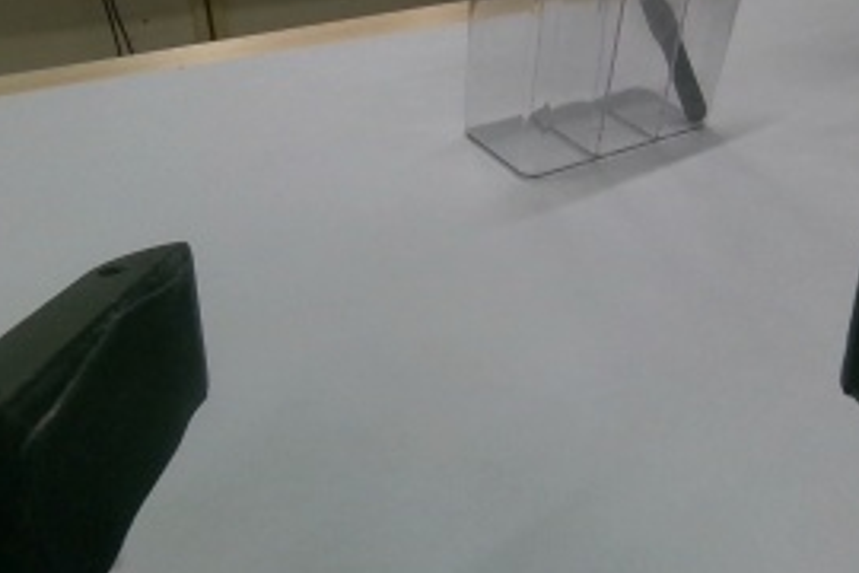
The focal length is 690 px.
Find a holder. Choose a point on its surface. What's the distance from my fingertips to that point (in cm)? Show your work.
Where the fingertips would meet: at (515, 269), depth: about 11.4 cm
Holder: at (596, 23), depth: about 29.5 cm
Forward = object depth - fingertip depth = 29.5 - 11.4 = 18.1 cm
Right of the fingertips: about 5.0 cm
Down from the fingertips: about -9.3 cm
Total distance = sqrt(forward^2 + right^2 + down^2) = sqrt(18.1^2 + 5.0^2 + (-9.3)^2) = 21.0 cm
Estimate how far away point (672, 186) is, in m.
0.326
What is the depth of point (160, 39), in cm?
142.7
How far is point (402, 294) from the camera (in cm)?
25.5
